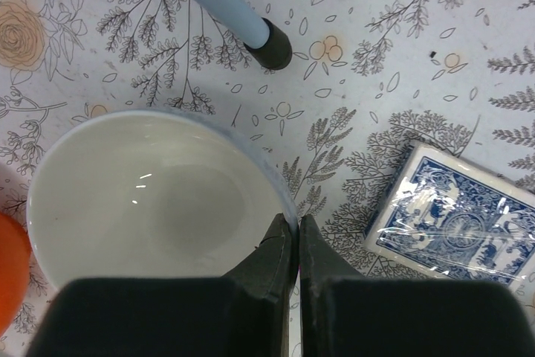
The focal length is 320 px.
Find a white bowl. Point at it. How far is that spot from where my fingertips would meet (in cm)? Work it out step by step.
Where the fingertips would meet: pixel (296, 221), depth: about 14.9 cm
White bowl: pixel (156, 198), depth: about 17.1 cm
Forward = object depth - fingertip depth = 17.1 - 14.9 = 2.2 cm
Right of the fingertips: about -7.5 cm
Down from the fingertips: about -0.9 cm
Total distance = sqrt(forward^2 + right^2 + down^2) = sqrt(2.2^2 + (-7.5)^2 + (-0.9)^2) = 7.9 cm
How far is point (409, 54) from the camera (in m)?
0.171
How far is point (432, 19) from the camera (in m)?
0.166
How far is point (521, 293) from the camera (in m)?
0.200
